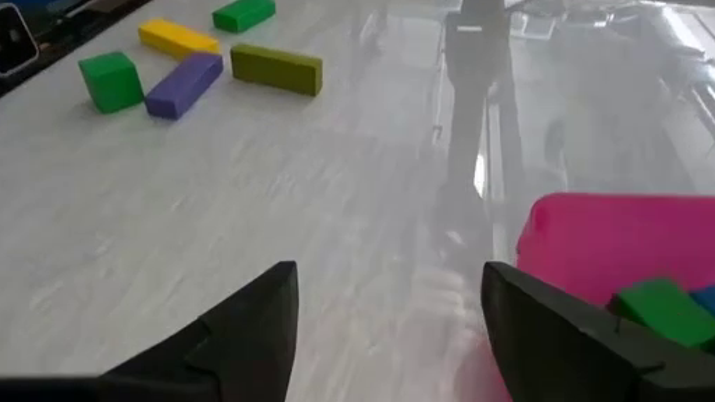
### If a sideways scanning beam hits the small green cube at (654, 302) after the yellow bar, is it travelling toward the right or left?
Right.

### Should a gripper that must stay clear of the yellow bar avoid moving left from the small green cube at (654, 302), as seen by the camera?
Yes.

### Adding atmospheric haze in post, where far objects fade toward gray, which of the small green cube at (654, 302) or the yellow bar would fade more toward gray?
The yellow bar.

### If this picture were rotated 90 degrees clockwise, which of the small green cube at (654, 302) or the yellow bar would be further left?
The small green cube.

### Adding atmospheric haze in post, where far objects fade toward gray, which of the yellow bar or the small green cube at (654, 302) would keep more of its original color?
The small green cube.

